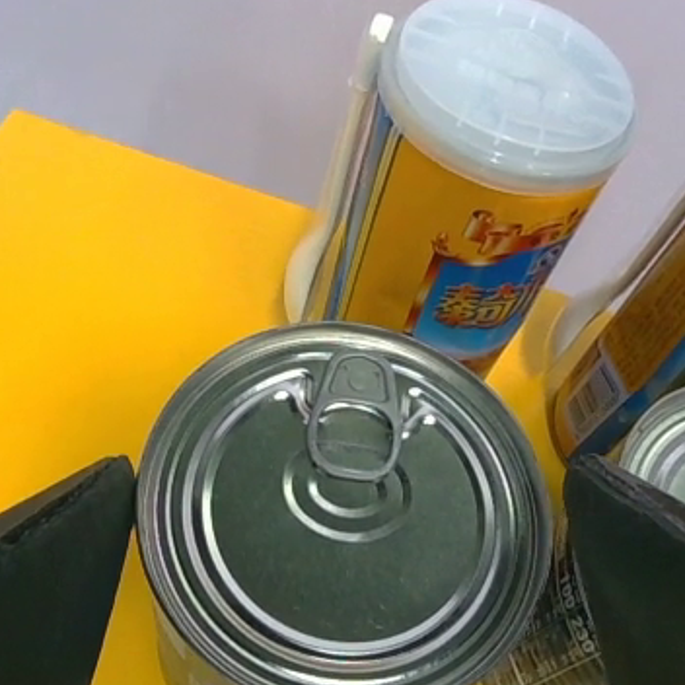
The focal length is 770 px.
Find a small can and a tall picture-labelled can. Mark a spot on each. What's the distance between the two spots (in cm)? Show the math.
Small can: pixel (349, 524), depth: about 15.7 cm
Tall picture-labelled can: pixel (491, 141), depth: about 17.3 cm
Gap across the image: about 9.0 cm
Depth gap = 17.3 - 15.7 = 1.6 cm
Distance = sqrt(gap across the image^2 + depth gap^2) = sqrt(9.0^2 + 1.6^2) = 9.1 cm
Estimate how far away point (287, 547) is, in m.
0.151
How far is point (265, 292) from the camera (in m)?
0.317
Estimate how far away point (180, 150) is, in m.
0.687
